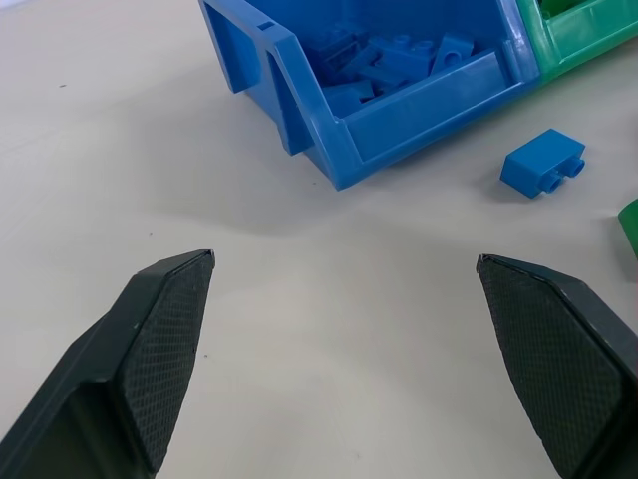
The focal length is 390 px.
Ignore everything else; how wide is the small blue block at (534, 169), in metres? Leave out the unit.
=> 0.025
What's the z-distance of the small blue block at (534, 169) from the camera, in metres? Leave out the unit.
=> 0.175
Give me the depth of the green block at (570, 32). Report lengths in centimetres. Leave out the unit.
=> 19.3
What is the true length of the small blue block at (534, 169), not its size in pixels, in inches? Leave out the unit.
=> 1.4
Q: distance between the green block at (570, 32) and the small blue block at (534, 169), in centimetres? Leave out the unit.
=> 7.9
